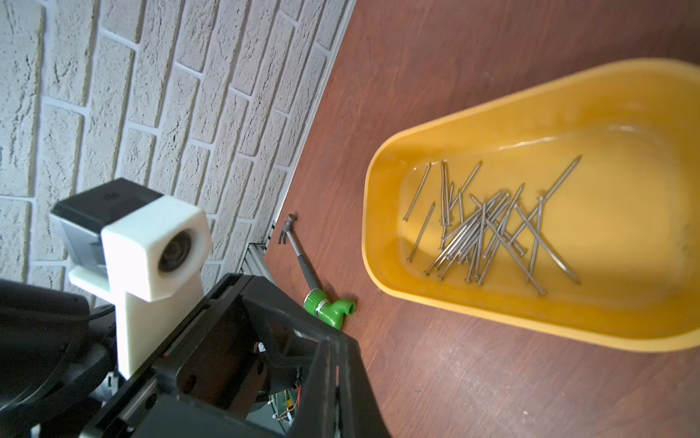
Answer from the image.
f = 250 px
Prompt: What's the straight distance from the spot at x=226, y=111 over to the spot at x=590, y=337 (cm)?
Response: about 58.8 cm

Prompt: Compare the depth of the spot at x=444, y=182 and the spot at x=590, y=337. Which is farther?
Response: the spot at x=444, y=182

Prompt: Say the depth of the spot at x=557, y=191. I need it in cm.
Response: about 21.4 cm

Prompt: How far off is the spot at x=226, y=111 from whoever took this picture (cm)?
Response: about 50.7 cm

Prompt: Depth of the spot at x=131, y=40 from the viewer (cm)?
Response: about 38.8 cm

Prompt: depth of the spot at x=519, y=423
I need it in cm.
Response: about 21.7 cm

